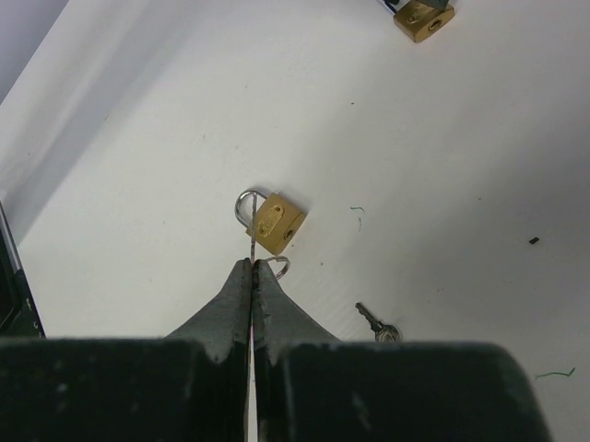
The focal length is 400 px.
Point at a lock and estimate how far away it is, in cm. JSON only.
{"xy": [419, 18], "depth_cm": 26.7}
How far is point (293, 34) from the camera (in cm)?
34.1
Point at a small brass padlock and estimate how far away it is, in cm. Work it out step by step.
Pixel: (281, 216)
Edge pixels: (255, 231), (280, 197)
Apparent size = sqrt((280 - 255)^2 + (231 - 197)^2) = 42 px
Physical size: about 3.1 cm
Distance from the camera = focal length * physical size / apparent size = 400 * 3.1 / 42 = 29.5 cm
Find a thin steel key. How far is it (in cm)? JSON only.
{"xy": [386, 331], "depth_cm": 23.5}
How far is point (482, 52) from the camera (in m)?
0.25
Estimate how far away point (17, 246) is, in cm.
49.5
